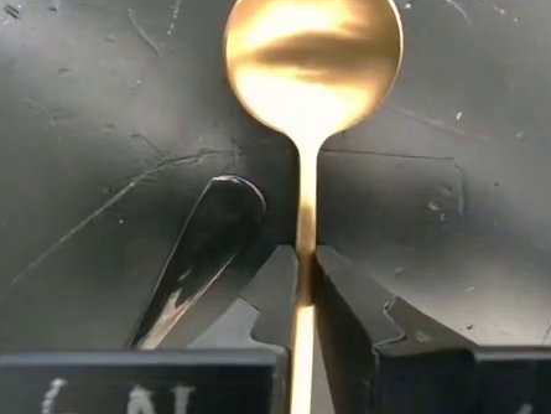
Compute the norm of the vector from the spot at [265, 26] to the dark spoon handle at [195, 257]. about 58 mm
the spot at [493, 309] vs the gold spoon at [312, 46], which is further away the spot at [493, 309]
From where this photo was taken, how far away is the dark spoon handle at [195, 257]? about 104 mm
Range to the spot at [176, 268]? about 105 mm
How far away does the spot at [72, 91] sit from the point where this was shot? about 95 mm
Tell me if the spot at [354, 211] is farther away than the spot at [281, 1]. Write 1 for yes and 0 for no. 1
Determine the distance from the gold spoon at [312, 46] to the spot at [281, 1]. about 13 mm
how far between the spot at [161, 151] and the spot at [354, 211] about 51 mm
